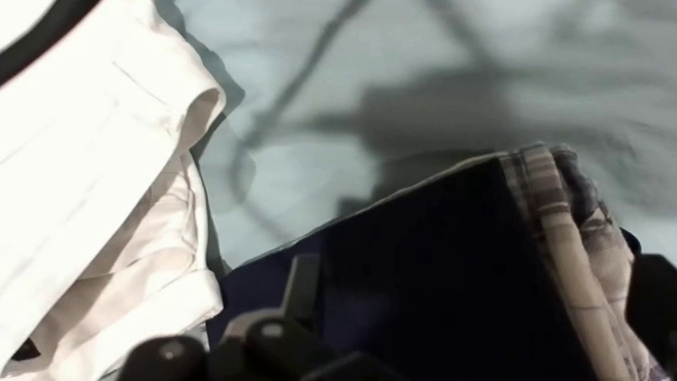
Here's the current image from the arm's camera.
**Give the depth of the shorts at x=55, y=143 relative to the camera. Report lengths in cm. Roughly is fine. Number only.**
31

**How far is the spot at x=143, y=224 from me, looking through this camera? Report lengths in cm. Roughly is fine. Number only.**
38

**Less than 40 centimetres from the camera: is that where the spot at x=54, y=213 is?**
yes

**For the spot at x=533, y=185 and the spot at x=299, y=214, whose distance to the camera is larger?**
spot at x=299, y=214

